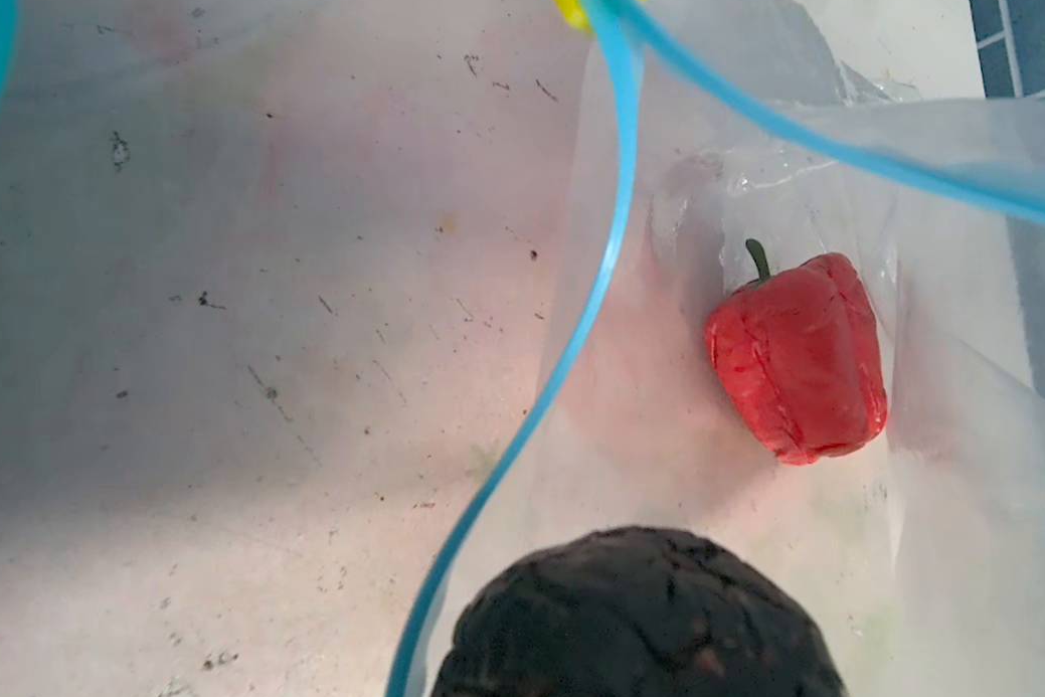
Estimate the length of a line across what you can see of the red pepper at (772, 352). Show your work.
True span ≈ 6.4 cm
Opposite edges: (711, 361), (877, 338)
Apparent span = √((877 − 711)² + (361 − 338)²) = 168 px
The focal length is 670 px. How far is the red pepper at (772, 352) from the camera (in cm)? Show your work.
Distance = focal length × true span ÷ apparent span = 670 × 6.4 ÷ 168 = 25.5 cm
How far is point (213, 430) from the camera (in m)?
0.166
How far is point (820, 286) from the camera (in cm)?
24.6
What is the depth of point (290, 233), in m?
0.184
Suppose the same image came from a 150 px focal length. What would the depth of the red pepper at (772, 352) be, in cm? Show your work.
Distance = focal length × true span ÷ apparent span = 150 × 6.4 ÷ 168 = 5.7 cm
